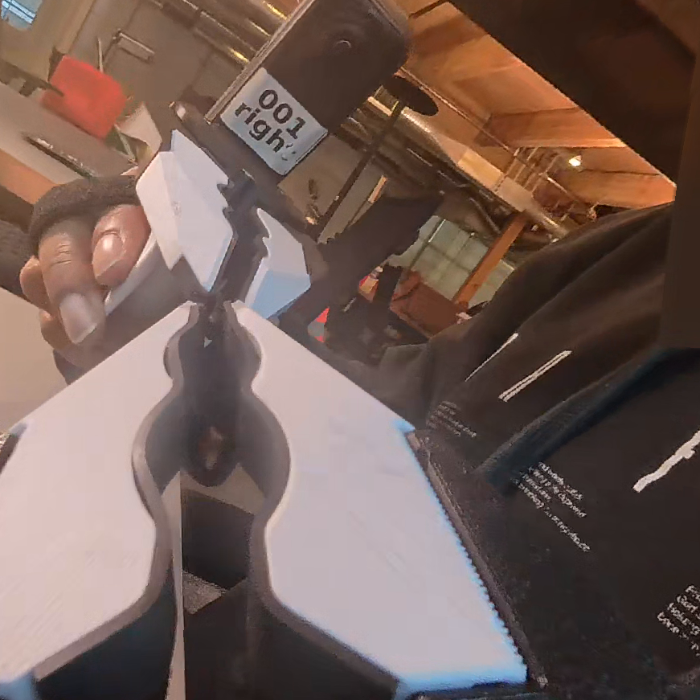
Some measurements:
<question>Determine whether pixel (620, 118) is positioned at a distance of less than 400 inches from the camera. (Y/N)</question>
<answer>Y</answer>
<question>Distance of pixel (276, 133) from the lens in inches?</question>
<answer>about 11.3 inches</answer>
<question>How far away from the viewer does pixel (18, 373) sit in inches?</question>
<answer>about 13.8 inches</answer>
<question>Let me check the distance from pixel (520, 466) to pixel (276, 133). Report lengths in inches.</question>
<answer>about 6.8 inches</answer>
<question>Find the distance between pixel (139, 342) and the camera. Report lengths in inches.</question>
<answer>about 4.4 inches</answer>
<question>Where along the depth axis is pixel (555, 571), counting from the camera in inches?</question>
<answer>about 3.2 inches</answer>
